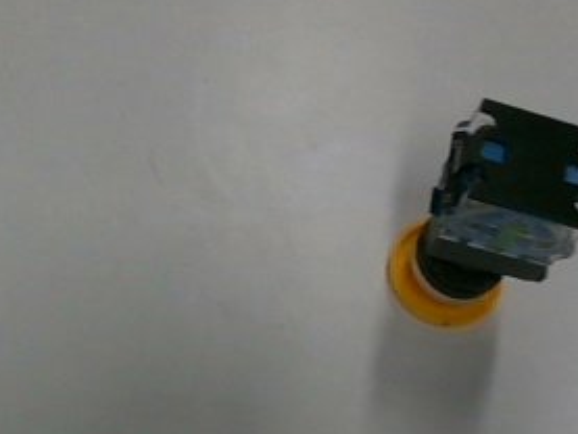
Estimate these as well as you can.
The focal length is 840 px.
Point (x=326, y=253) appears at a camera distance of 269 mm.
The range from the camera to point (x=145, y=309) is 255 mm.
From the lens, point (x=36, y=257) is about 259 mm away.
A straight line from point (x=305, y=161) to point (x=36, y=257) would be 91 mm long.
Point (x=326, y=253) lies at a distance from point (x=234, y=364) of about 47 mm.
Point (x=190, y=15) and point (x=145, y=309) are 110 mm apart.
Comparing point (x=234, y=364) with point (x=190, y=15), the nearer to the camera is point (x=234, y=364).
